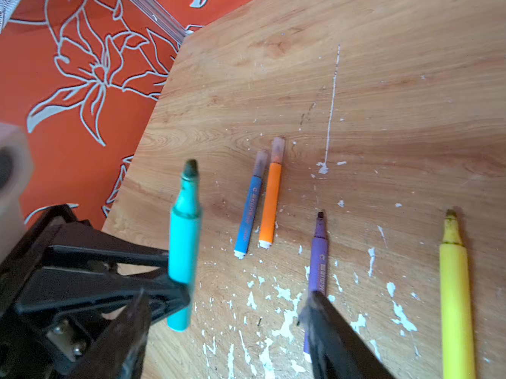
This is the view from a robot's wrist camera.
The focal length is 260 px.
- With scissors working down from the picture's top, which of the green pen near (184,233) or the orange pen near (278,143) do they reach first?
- the orange pen
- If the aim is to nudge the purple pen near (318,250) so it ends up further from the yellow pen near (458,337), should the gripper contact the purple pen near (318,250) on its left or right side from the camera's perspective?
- right
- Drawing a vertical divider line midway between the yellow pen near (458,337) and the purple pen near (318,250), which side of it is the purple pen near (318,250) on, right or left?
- left
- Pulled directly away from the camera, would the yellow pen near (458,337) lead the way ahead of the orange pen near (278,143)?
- no
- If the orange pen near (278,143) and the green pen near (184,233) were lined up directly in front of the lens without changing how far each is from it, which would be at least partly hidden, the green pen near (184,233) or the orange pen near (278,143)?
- the orange pen
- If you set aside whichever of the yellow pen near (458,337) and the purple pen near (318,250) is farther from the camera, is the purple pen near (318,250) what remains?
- no
